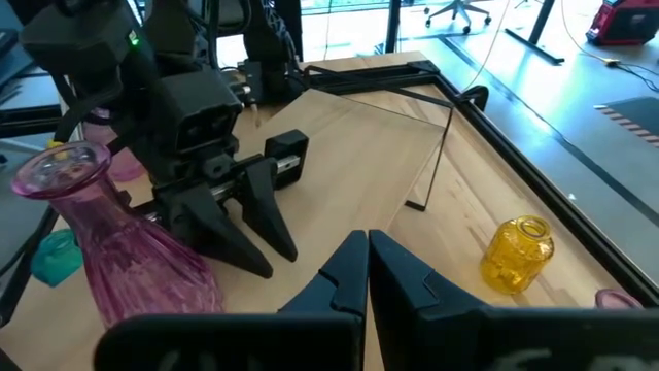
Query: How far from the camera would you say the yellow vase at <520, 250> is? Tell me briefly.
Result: 36.0 cm or so.
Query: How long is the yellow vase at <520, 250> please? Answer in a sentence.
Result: I'd say 10.4 cm.
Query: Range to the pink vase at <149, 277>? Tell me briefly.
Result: 19.5 cm.
